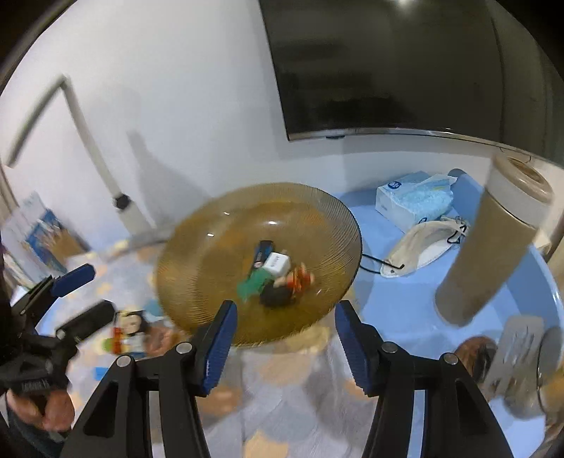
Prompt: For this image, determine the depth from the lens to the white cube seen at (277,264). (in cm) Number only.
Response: 30

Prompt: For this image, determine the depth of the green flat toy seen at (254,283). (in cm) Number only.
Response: 29

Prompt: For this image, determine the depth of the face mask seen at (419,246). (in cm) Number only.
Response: 27

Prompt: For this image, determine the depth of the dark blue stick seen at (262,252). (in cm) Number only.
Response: 34

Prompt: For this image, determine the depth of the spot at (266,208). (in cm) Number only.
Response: 36

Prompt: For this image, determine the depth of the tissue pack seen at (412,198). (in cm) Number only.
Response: 31

